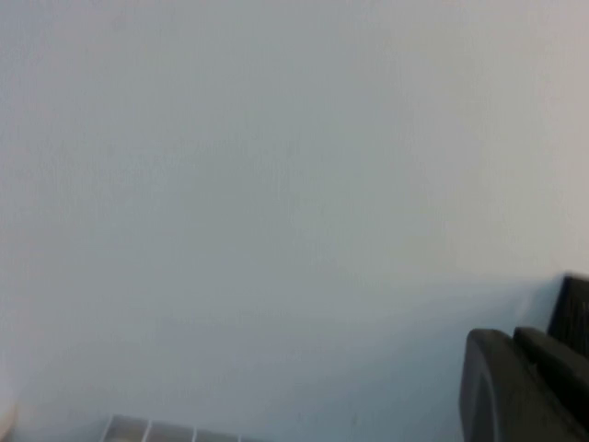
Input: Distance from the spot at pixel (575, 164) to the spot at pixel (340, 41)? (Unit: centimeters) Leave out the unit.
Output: 27.8
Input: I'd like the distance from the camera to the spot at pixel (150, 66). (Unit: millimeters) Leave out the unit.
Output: 512
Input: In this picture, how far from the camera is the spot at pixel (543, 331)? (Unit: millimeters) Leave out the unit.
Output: 624
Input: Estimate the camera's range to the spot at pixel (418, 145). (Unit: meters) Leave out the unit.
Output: 0.558
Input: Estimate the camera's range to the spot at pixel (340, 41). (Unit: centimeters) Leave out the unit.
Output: 52.3
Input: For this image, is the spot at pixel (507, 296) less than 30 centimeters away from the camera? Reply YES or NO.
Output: NO.
